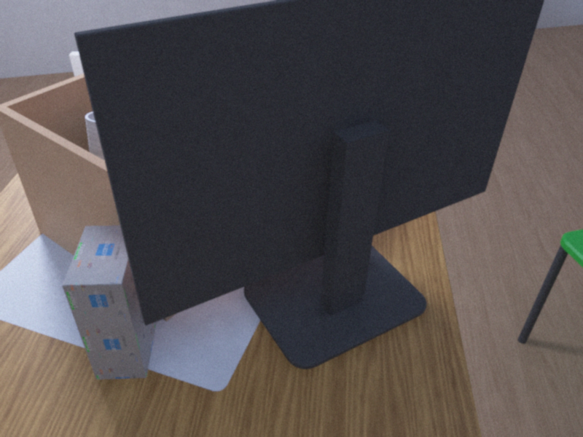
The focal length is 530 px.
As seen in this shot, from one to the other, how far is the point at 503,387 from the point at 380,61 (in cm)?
142.3

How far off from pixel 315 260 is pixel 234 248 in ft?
0.778

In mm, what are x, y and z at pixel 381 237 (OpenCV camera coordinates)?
(146, 31, 859)

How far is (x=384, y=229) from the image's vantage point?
2.342 ft

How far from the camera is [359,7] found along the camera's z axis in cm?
49.2

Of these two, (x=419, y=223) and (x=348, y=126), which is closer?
(x=348, y=126)

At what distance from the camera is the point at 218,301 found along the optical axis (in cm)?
74.6

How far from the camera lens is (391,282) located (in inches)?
30.21

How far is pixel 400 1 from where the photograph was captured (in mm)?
512

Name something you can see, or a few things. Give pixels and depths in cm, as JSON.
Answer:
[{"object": "box", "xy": [108, 306], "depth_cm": 56.3}, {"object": "monitor", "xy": [299, 150], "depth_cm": 55.4}]

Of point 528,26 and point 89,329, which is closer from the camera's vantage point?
point 89,329

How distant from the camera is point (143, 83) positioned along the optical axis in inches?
16.79

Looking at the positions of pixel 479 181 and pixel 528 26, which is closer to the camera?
pixel 528 26

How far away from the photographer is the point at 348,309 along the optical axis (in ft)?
2.379

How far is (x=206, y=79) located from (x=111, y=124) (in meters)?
0.087

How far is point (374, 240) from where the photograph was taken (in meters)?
0.853

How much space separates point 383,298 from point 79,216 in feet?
1.423

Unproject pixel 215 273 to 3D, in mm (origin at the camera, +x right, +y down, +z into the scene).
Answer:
(-85, 62, 594)
